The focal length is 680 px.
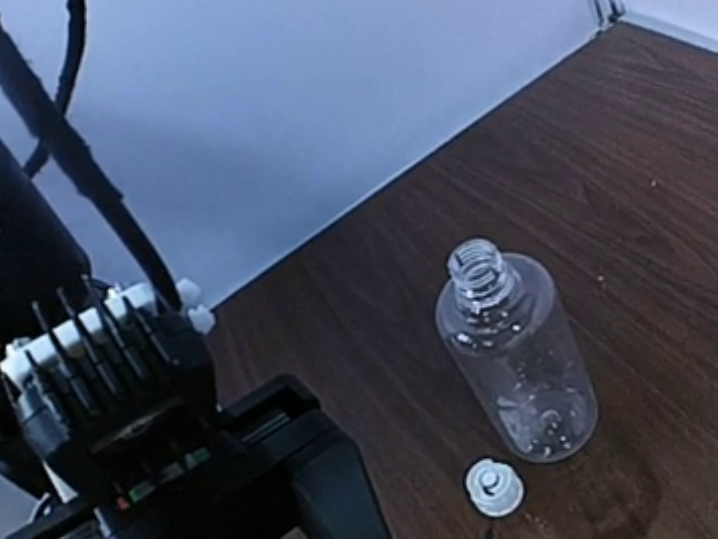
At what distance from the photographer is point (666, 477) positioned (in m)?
0.383

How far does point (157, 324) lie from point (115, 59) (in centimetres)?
55.3

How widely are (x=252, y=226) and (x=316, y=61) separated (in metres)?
0.189

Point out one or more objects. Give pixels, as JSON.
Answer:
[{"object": "clear unlabelled bottle", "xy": [515, 375]}]

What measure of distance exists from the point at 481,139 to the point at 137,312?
628 millimetres

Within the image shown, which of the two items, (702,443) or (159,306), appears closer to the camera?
(159,306)

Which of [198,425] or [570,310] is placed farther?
[570,310]

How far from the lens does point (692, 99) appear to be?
0.593 meters

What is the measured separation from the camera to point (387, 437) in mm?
504

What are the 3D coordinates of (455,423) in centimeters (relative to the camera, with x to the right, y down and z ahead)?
(7.0, 11.2, 48.6)

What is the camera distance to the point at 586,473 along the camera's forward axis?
0.412 meters

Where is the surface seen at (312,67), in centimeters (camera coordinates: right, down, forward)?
(-4.7, -20.6, 67.7)

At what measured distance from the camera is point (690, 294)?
1.510 feet

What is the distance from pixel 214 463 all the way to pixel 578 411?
291mm

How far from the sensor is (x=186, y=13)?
23.49 inches

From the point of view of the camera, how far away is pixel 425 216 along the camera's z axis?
0.659 metres

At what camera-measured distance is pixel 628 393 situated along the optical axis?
435 mm

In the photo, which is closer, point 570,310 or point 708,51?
point 570,310
